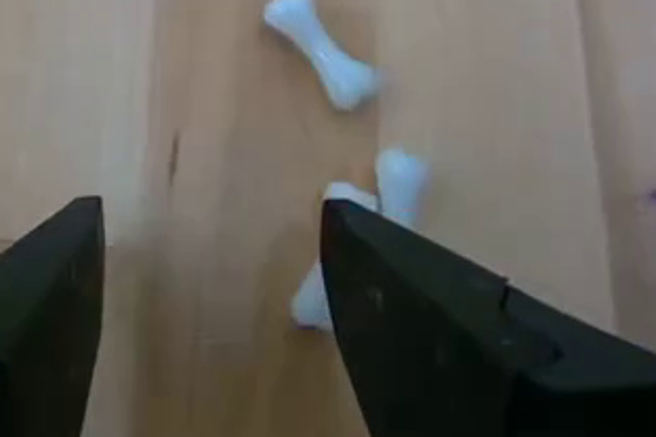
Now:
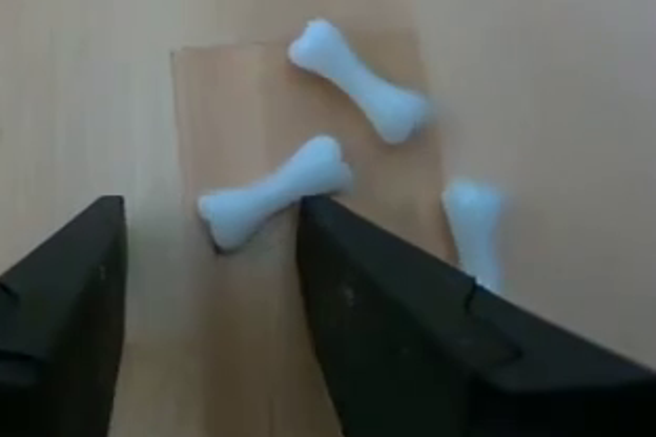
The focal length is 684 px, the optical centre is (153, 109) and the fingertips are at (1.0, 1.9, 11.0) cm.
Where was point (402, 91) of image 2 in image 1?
[356, 64]
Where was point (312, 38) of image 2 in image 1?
[287, 2]
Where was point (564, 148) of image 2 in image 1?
[483, 135]
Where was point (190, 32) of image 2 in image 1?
out of view
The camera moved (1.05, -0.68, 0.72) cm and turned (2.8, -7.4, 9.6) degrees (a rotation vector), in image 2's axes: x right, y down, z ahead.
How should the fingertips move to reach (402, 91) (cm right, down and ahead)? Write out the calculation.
Match in image 1: (356, 64)
Lens distortion: small
With the camera's turn undone = (356, 64) rotated by (-2.8, 7.4, -9.6) degrees = (447, 54)
Shift in x = 447 - 402 = 45 px
Pixels from centre = 447 - 153 = 294 px
Depth = (focal length * move right - pixels from centre * move ahead) / shift = (684 * 1.05 - 294 * 0.72) / 45 = (718.2 - 211.68) / 45 = 506.52 / 45 = 11.3 cm
Right of the camera = (x - centre x) * depth / focal length = (402 - 153) * 11.3 / 684 = 4.1 cm
Down from the camera = (y - centre y) * depth / focal length = (91 - 109) * 11.3 / 684 = -0.3 cm
From the fingertips = (right, down, depth) - fingertips = (4.1, -0.3, 11.3) - (1.0, 1.9, 11.0) = (3.1, -2.2, 0.3) cm
Between the fingers? no
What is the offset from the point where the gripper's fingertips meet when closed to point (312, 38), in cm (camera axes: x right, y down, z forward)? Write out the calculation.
Match in image 1: (287, 2)
Lens distortion: small
With the camera's turn undone = (287, 2) rotated by (-2.8, 7.4, -9.6) degrees = (362, 4)
Shift in x = 362 - 312 = 50 px
Pixels from centre = 362 - 153 = 209 px
Depth = (focal length * move right - pixels from centre * move ahead) / shift = (684 * 1.05 - 209 * 0.72) / 50 = (718.2 - 150.48) / 50 = 567.72 / 50 = 11.4 cm
Right of the camera = (x - centre x) * depth / focal length = (312 - 153) * 11.4 / 684 = 2.7 cm
Down from the camera = (y - centre y) * depth / focal length = (38 - 109) * 11.4 / 684 = -1.2 cm
From the fingertips = (right, down, depth) - fingertips = (2.7, -1.2, 11.4) - (1.0, 1.9, 11.0) = (1.7, -3.1, 0.4) cm
Between the fingers? no
